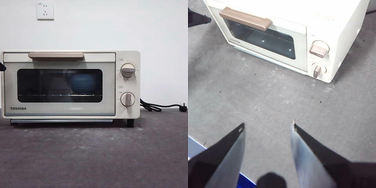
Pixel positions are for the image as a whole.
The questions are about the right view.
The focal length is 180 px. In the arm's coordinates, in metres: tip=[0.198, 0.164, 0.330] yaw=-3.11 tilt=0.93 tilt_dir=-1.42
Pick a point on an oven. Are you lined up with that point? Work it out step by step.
Oven: pixel (296, 27)
Where the gripper would land if lowered vertically: (289, 177)
Gap right in the image ≈ 0.040 m
Gap up in the image ≈ 0.249 m
Image right, in the arm's axes = (cos(yaw), sin(yaw)) = (cos(-3.11), sin(-3.11)) = (-1.000, -0.032)
Image up, in the arm's axes = (-sin(yaw), cos(yaw)) = (0.032, -1.000)
Move = gap right · image right + gap up · image up = 0.040 · (-1.000, -0.032) + 0.249 · (0.032, -1.000) = (-0.032, -0.250) m
New position = tip + move = (0.198, 0.164) + (-0.032, -0.250) = (0.166, -0.086) m
Length of the move = √((-0.032)² + (-0.250)²) = 0.252 m
Lined up (within 0.02 m)? 0.252 ≥ 0.02, so no
